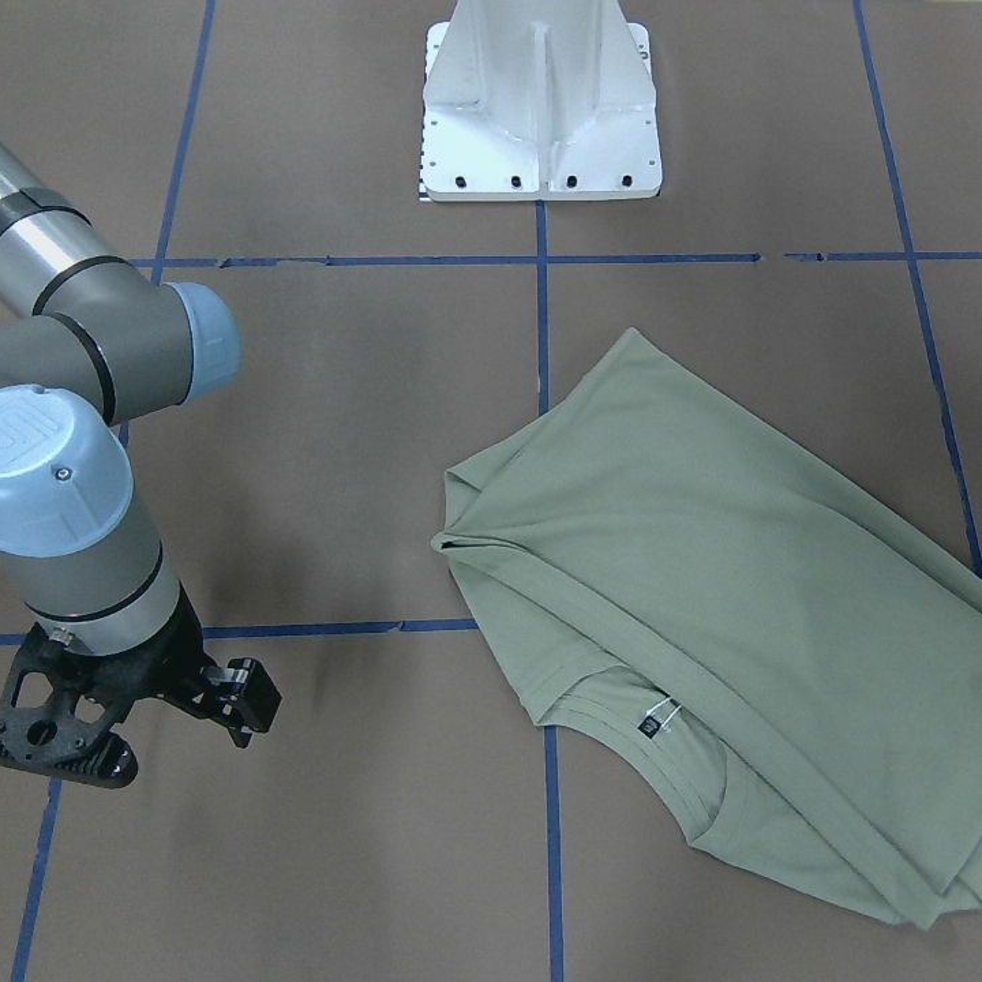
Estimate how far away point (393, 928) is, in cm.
72.7
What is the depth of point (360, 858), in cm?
75.1
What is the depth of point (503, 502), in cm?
86.1
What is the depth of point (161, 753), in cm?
77.7
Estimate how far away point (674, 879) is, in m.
0.75
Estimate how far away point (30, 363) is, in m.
0.52
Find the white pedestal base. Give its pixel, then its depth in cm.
(524, 98), 97.6 cm
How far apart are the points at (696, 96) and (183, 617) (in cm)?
85.2
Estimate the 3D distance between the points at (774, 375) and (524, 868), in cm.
52.4
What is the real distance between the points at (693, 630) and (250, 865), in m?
0.41
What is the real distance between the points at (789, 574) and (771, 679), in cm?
9.8
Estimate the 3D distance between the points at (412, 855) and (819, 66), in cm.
98.1
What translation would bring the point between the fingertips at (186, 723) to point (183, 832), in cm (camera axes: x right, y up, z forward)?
-2.8, -10.1, 5.7
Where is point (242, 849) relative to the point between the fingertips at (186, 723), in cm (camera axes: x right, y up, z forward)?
1.9, -11.3, 5.6
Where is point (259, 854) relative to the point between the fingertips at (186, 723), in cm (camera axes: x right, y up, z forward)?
3.4, -11.7, 5.4
